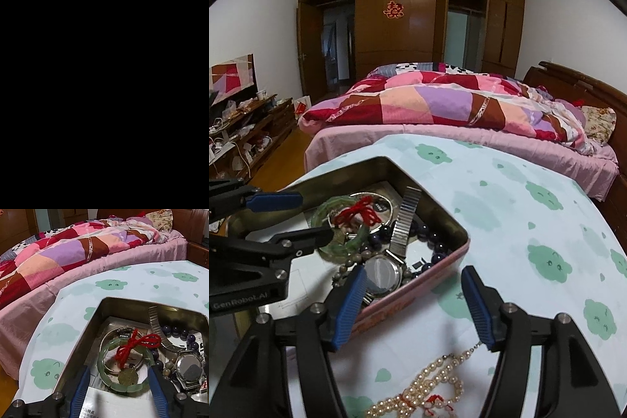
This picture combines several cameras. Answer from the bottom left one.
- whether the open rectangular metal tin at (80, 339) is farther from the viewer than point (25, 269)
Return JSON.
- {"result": false}
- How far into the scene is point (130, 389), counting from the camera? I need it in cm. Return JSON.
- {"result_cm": 12.3}
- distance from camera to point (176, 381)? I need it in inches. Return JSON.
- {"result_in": 5.0}
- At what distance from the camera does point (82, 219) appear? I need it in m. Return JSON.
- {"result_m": 2.807}
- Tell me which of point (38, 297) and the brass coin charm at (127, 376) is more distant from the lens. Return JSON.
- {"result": "point (38, 297)"}
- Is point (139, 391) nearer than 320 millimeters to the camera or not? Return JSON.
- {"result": true}
